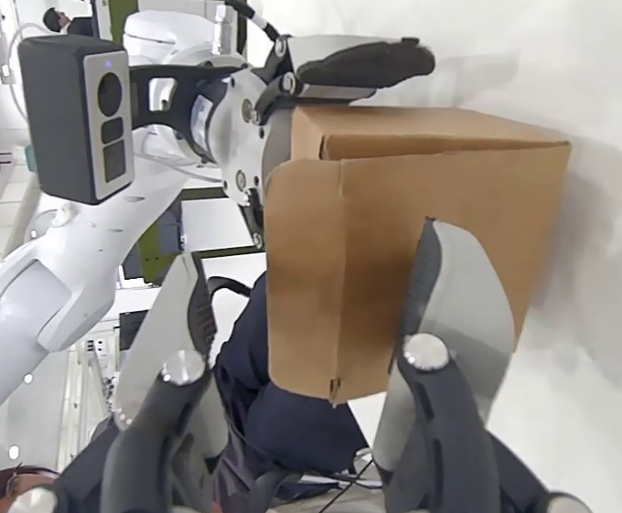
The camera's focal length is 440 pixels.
Operator: For the spot at (x=27, y=448) and the spot at (x=311, y=487), how much farther from the camera is the first?
[a] 4591 mm [b] 2647 mm
Robot: a
Operator: What depth does the camera see the spot at (x=204, y=427) at?
[a] 43 mm [b] 22 mm [c] 167 mm [d] 85 mm
Robot: d
Operator: Assess if the spot at (x=205, y=315) is at a larger distance from the camera than the spot at (x=444, y=410).
[a] Yes [b] No
Robot: a
Operator: In this picture, how far from the camera is the spot at (x=311, y=51)?
[a] 181 mm [b] 107 mm
Robot: a
Operator: Find the distance between the spot at (x=309, y=63) and the camera.
[a] 763 mm [b] 367 mm [c] 177 mm
Robot: c
Operator: Please give distance of the spot at (x=444, y=410) from the spot at (x=311, y=51).
[a] 80 mm [b] 158 mm
Robot: b
